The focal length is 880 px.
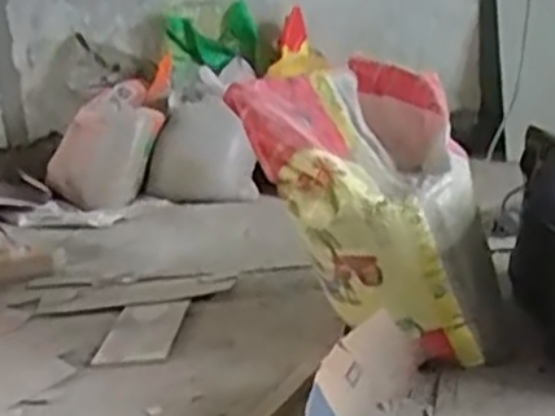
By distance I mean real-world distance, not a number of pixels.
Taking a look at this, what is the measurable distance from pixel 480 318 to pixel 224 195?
54.80 inches

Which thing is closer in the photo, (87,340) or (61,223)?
(87,340)

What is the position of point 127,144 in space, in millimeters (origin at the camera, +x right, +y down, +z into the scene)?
(-442, -188, 2640)

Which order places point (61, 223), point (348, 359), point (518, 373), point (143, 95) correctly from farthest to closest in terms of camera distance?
point (143, 95) > point (61, 223) > point (518, 373) > point (348, 359)

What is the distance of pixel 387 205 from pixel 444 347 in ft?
0.817

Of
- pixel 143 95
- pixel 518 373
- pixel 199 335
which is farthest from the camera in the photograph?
pixel 143 95

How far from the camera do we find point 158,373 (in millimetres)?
1430

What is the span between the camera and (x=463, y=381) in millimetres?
1310

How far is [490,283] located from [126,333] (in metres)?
0.684

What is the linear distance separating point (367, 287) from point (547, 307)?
305mm

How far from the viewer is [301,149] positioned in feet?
4.497

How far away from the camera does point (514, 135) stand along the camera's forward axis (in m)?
2.489

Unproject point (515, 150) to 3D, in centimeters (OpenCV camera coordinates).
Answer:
(69.2, -16.6, 253.2)

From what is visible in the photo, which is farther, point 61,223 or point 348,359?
point 61,223

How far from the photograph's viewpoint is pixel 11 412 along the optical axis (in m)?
1.359

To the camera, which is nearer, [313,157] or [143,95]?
[313,157]

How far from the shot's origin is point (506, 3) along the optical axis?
102.05 inches

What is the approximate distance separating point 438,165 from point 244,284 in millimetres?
684

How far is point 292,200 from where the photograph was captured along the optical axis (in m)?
1.388

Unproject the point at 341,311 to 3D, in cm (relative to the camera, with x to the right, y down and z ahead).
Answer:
(10.4, 16.8, 142.7)

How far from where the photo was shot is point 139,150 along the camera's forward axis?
266.5cm

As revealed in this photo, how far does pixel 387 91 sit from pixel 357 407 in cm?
59.2

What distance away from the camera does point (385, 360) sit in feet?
4.094
